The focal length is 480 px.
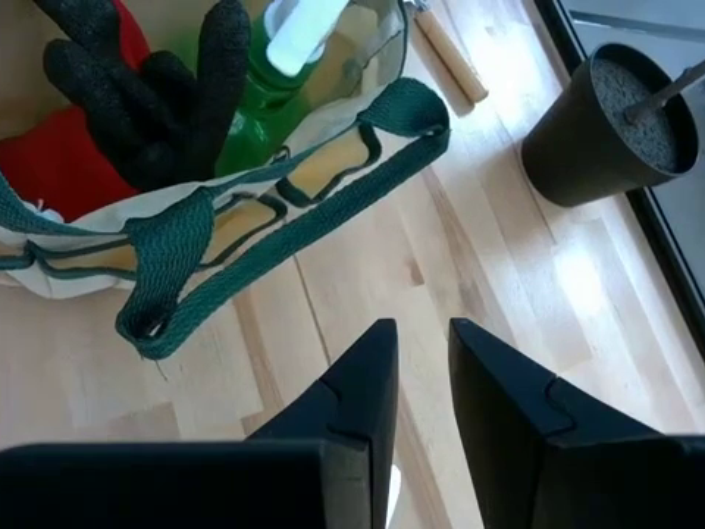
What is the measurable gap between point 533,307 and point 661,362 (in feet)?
0.479

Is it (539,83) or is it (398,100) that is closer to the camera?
(398,100)

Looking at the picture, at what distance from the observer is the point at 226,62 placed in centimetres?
16.9

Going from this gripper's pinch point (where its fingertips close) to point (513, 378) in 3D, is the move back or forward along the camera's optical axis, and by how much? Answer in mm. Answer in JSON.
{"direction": "back", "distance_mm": 34}

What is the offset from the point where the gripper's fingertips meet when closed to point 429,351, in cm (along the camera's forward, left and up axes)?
(21.3, -3.4, -4.1)

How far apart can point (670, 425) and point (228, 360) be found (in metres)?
0.365

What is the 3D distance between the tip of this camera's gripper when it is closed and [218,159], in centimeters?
14.2

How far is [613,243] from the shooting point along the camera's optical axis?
1.423 feet

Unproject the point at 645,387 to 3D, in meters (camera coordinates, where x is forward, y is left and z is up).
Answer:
(0.388, -0.249, -0.104)

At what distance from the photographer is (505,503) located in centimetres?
7.4

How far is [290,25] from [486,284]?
0.248 m

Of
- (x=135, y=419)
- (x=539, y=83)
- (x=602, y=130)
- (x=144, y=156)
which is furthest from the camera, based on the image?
(x=539, y=83)

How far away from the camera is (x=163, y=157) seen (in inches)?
7.41

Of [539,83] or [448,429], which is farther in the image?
[539,83]

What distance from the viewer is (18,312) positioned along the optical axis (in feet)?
0.794

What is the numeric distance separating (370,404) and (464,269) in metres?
0.299

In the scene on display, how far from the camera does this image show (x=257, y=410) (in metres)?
0.268

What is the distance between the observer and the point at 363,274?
321 mm

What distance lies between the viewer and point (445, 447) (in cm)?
30.2

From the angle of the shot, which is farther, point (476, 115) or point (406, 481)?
point (476, 115)

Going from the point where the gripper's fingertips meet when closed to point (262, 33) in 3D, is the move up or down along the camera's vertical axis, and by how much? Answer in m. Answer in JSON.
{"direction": "up", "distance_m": 0.104}

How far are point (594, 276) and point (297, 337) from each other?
10.82 inches

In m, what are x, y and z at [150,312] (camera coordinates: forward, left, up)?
(0.139, 0.057, -0.013)

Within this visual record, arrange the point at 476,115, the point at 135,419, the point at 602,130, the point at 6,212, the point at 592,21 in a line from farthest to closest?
the point at 592,21
the point at 476,115
the point at 602,130
the point at 135,419
the point at 6,212

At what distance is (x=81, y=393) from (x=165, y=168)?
126mm

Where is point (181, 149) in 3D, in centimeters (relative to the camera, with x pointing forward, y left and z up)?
(18.9, 6.6, 4.4)

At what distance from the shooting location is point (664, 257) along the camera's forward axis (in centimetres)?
44.5
